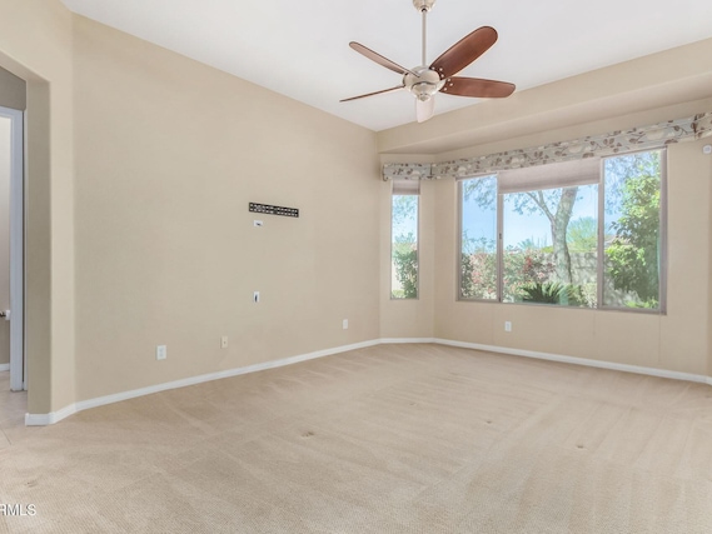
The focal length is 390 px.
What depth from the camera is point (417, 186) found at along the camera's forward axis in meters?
5.73

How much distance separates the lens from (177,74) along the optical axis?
351cm

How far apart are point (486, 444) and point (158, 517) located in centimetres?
189

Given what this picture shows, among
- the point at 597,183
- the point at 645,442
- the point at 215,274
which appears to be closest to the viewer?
the point at 645,442

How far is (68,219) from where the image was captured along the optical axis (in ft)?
9.45

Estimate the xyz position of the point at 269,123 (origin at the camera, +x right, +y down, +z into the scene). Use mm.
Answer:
(-960, -1594, 4262)

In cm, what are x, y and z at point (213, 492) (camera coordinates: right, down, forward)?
(-73, 114, 195)

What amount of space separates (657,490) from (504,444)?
76cm

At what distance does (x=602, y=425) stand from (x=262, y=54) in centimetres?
410

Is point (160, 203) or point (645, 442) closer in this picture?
point (645, 442)

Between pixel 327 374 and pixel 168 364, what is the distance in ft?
5.08

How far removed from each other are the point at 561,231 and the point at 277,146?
3553mm

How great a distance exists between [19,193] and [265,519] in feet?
11.7

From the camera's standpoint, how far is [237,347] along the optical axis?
399 cm

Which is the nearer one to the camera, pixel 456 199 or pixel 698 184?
pixel 698 184

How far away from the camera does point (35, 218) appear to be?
8.92 ft

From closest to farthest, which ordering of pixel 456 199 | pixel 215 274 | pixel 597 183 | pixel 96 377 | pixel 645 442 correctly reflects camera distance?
pixel 645 442, pixel 96 377, pixel 215 274, pixel 597 183, pixel 456 199

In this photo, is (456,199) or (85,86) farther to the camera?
(456,199)

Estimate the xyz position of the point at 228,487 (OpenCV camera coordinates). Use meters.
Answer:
(-0.66, 1.14, 1.99)

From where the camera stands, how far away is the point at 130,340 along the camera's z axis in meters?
3.24

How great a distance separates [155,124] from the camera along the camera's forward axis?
338cm

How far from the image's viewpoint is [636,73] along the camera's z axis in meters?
3.56

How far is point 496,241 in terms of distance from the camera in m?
5.29
